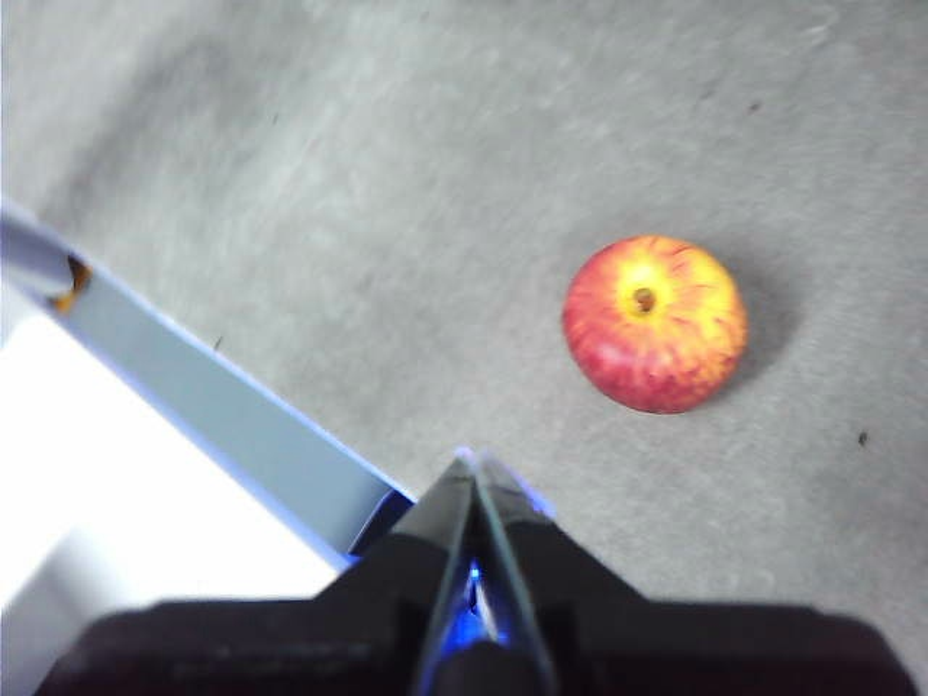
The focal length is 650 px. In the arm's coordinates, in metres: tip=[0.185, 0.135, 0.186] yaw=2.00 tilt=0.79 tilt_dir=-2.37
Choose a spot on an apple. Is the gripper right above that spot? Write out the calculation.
Apple: pixel (656, 318)
Where the gripper would land: (603, 541)
Offset right in the image ≈ 0.035 m
Offset up in the image ≈ 0.077 m
Image right, in the arm's axes = (cos(yaw), sin(yaw)) = (cos(2.00), sin(2.00)) = (-0.416, 0.909)
Image up, in the arm's axes = (-sin(yaw), cos(yaw)) = (-0.909, -0.416)
Move = offset right · image right + offset up · image up = 0.035 · (-0.416, 0.909) + 0.077 · (-0.909, -0.416) = (-0.085, 0.000) m
Target = tip + move = (0.185, 0.135) + (-0.085, 0.000) = (0.100, 0.135) m
Distance to move = √((-0.085)² + 0.000²) = 0.085 m
Lined up (within 0.02 m)? 0.085 ≥ 0.02, so no
